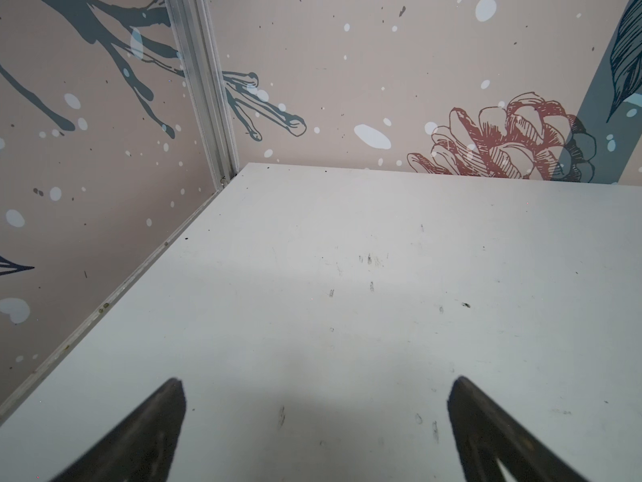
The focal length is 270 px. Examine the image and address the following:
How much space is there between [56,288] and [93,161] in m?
0.13

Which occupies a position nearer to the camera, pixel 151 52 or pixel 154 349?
pixel 154 349

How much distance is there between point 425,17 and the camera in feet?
1.16

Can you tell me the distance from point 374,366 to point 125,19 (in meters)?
0.44

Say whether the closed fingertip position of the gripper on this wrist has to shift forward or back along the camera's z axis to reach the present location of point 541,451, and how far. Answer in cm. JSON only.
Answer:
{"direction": "back", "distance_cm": 2.9}

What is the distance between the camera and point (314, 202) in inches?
15.23

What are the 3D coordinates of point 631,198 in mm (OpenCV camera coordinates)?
(420, -54, 374)

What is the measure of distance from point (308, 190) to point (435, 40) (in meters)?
0.26

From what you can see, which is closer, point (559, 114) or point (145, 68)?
point (145, 68)

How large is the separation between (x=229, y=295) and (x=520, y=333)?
10.00 inches

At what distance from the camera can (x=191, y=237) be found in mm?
329

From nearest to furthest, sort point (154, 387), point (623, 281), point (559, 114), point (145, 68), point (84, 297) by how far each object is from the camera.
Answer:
point (154, 387) < point (623, 281) < point (84, 297) < point (145, 68) < point (559, 114)

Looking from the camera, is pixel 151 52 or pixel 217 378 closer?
pixel 217 378

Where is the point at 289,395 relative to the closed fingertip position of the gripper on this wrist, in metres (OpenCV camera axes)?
(-0.020, 0.052, 0.096)

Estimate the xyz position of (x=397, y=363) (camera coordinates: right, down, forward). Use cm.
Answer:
(5.8, 8.6, 20.8)

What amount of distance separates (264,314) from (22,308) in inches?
8.77

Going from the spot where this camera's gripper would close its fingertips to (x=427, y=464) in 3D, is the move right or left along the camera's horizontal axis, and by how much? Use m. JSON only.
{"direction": "right", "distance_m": 0.065}

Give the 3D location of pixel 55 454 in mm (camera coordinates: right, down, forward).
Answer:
(-165, 123, 166)

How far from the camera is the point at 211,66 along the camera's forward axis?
0.42 metres

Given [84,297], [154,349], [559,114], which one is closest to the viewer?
[154,349]

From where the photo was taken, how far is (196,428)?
17.5 centimetres

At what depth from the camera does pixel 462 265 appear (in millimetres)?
286

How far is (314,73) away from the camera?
41.3 cm

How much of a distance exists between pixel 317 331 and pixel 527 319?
0.18 metres

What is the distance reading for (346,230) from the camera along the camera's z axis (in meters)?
0.33

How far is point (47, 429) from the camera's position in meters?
0.18

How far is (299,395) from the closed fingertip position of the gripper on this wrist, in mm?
109
